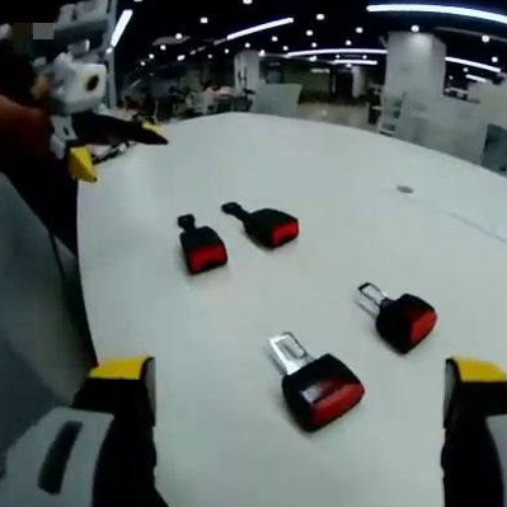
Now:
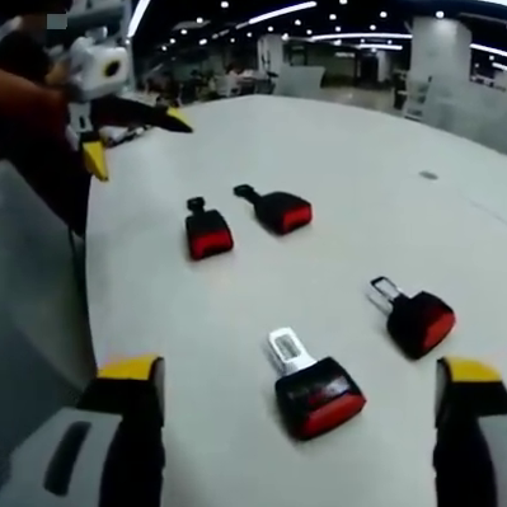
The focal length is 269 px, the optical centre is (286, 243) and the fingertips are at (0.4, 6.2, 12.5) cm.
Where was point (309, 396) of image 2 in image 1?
[314, 389]
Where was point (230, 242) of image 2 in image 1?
[225, 256]
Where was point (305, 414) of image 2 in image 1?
[311, 406]
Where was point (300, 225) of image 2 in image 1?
[289, 239]
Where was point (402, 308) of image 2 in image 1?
[388, 309]
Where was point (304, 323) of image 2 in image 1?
[300, 327]
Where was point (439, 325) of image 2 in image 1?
[422, 323]
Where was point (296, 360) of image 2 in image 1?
[297, 360]
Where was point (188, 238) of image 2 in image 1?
[184, 253]
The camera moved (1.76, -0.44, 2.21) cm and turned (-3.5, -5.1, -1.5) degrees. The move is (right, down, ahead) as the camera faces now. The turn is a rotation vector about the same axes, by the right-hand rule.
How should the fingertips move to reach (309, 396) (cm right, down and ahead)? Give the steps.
Same point in image 1: (314, 389)
Lens distortion: noticeable, but triangulation still works here
Without the rotation = (314, 389) rotated by (3.5, 5.1, 1.5) degrees = (334, 371)
Disparity in x = 334 - 309 = 25 px
Pixels from centre = 334 - 286 = 48 px
Depth = (focal length * move right - pixels from centre * move ahead) / disparity = (269 * 1.76 - 48 * 2.21) / 25 = (473.44 - 106.08) / 25 = 367.36 / 25 = 14.7 cm
Right of the camera ≈ 1.4 cm
Down from the camera ≈ 9.5 cm
Offset = (right, down, depth) - fingertips = (1.4, 9.5, 14.7) - (0.4, 6.2, 12.5) = (1.0, 3.3, 2.2) cm
Between the fingers? no
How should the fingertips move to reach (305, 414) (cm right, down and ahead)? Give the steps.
Same point in image 1: (311, 406)
Lens distortion: too large to triangulate
Estimated depth ≈ 14.0 cm
Right of the camera ≈ 1.2 cm
Down from the camera ≈ 10.5 cm
Offset = (right, down, depth) - fingertips = (1.2, 10.5, 14.0) - (0.4, 6.2, 12.5) = (0.8, 4.3, 1.5) cm
Between the fingers? no
